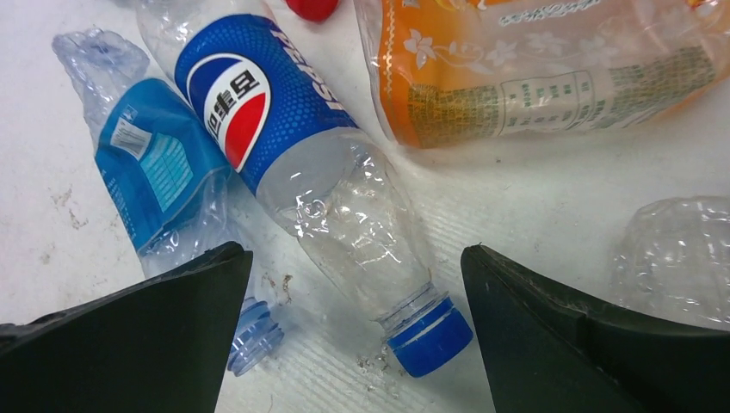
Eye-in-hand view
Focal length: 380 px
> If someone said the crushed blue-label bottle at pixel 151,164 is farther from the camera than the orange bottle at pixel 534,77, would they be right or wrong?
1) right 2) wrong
1
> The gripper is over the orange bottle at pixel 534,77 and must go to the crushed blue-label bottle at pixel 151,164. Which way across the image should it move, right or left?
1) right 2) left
2
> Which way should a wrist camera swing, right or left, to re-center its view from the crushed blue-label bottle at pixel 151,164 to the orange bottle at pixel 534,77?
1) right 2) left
1
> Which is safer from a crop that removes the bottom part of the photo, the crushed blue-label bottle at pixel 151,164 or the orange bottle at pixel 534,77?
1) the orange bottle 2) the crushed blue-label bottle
1
